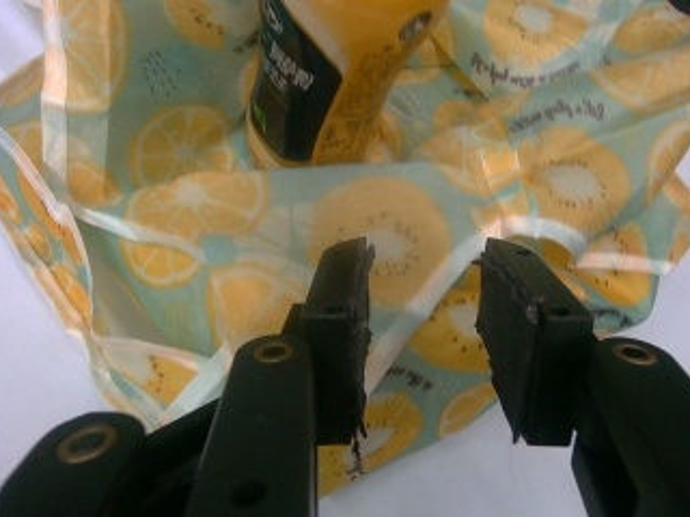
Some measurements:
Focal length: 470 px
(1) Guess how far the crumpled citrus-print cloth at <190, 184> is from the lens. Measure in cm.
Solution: 16 cm
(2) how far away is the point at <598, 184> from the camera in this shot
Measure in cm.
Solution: 17 cm
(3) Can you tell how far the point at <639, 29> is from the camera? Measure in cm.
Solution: 20 cm
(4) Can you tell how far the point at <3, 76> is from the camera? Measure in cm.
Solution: 22 cm
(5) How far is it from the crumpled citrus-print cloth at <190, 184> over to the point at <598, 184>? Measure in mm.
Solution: 146 mm
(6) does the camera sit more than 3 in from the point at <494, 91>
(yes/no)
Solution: yes
